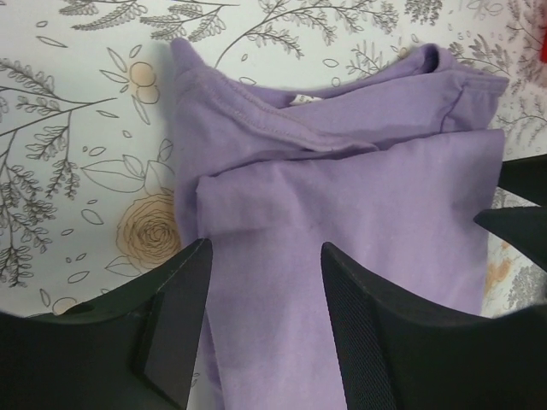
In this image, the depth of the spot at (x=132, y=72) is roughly 140 millimetres.
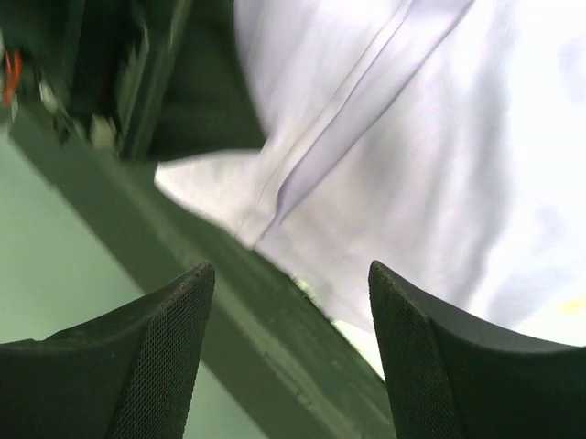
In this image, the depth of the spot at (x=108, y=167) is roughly 278 millimetres.
